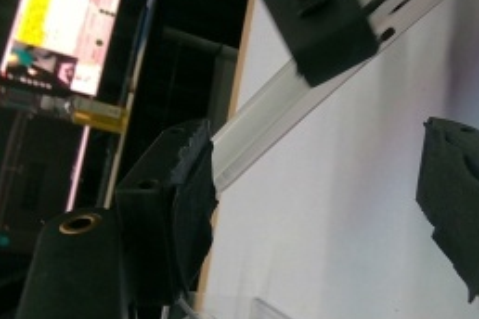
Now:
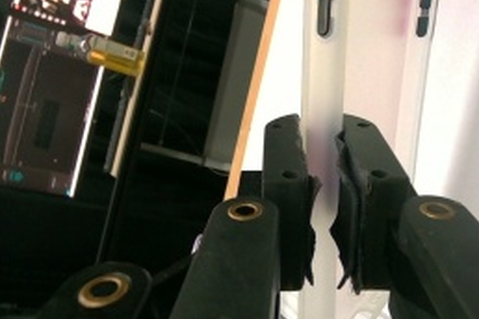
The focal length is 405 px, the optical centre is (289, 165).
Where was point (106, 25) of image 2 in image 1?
[91, 86]
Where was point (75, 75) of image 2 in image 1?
[61, 136]
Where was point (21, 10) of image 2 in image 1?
[7, 77]
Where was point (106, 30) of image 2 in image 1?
[91, 91]
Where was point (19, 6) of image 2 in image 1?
[5, 74]
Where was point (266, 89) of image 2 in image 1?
hidden
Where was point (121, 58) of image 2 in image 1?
[105, 117]
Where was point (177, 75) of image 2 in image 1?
[162, 128]
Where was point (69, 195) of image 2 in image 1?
hidden
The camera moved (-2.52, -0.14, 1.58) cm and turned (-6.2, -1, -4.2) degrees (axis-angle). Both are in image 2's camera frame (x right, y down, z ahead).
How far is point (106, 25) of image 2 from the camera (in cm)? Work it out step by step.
In image 1: (91, 86)
Lens distortion: small
Without the rotation = (91, 86) rotated by (6.2, 1, 4.2) degrees = (102, 26)
Shift in x = 102 - 106 = -4 px, too small to triangulate
Depth ≈ 155.2 cm
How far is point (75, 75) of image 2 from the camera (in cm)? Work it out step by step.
In image 1: (61, 136)
Lens distortion: small
Without the rotation = (61, 136) rotated by (6.2, 1, 4.2) degrees = (71, 75)
Shift in x = 71 - 75 = -4 px, too small to triangulate
Depth ≈ 150.1 cm
